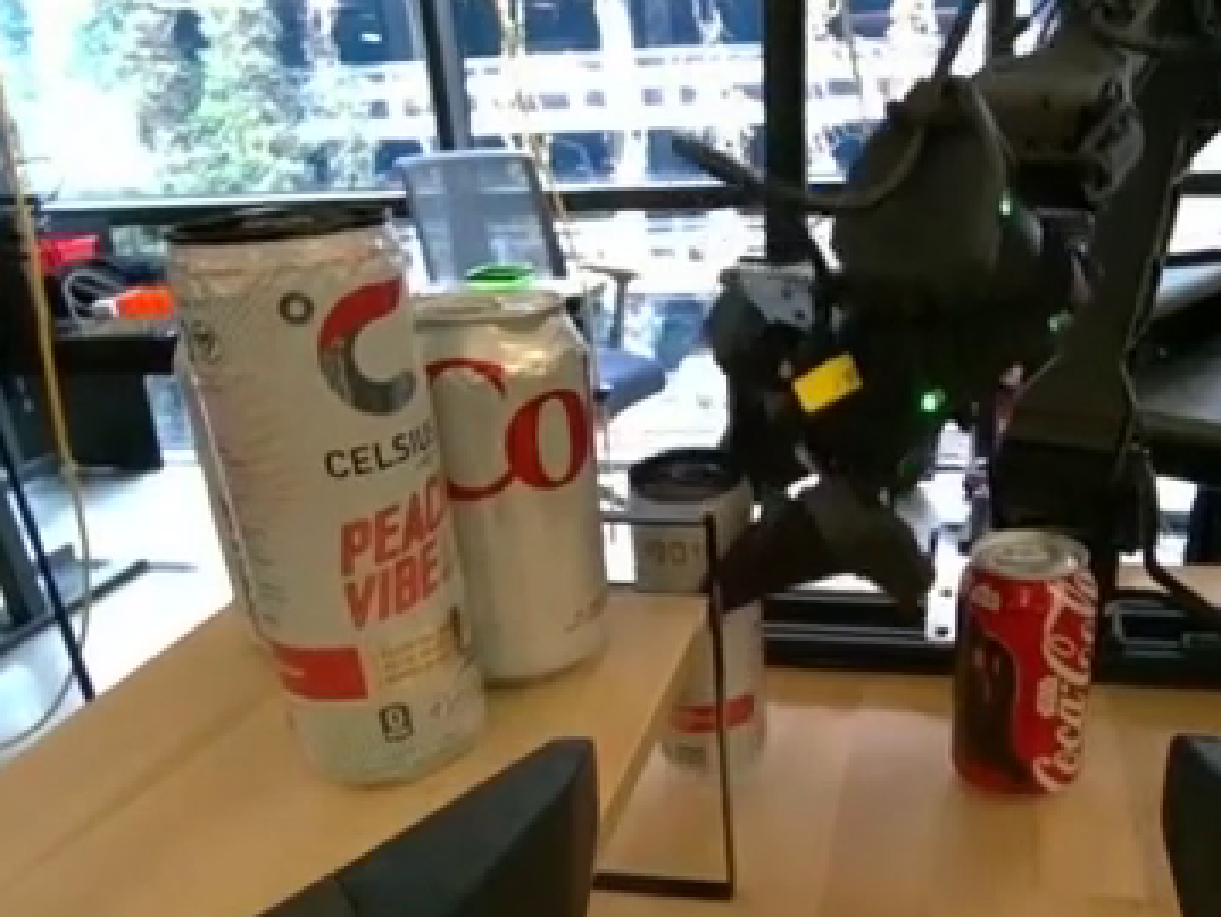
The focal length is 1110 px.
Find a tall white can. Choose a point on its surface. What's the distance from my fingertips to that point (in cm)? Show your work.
Where the fingertips would meet: at (866, 784), depth: about 11.0 cm
Tall white can: at (322, 475), depth: about 28.0 cm
Ahead = object depth - fingertip depth = 28.0 - 11.0 = 17.0 cm
Right of the fingertips: about -12.2 cm
Down from the fingertips: about -4.8 cm
Distance = sqrt(ahead^2 + right^2 + down^2) = sqrt(17.0^2 + (-12.2)^2 + (-4.8)^2) = 21.5 cm
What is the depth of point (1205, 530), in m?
0.959
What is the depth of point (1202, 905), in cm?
9.6
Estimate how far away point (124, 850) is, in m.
0.301
